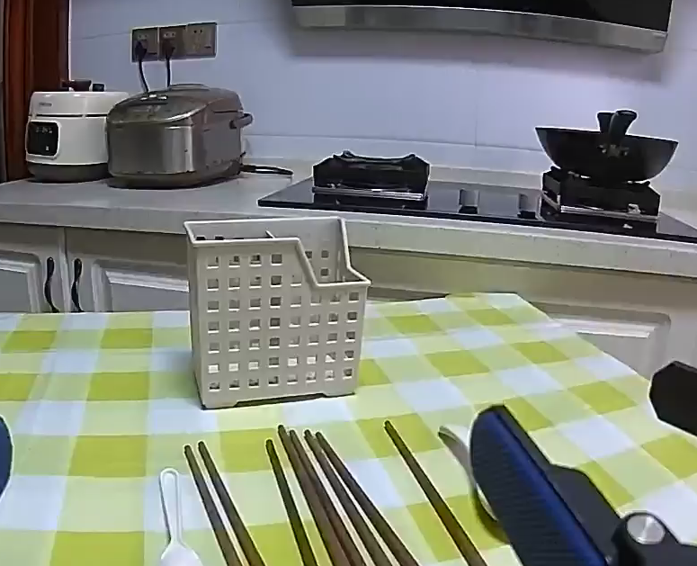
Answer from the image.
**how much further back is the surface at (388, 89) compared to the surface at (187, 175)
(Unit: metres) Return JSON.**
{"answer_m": 0.23}

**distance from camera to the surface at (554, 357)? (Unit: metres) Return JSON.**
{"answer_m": 0.61}

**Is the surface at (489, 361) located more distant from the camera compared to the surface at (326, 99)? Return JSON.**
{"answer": false}

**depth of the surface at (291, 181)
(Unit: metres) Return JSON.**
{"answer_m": 1.24}

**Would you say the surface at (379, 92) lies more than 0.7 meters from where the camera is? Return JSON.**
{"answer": true}

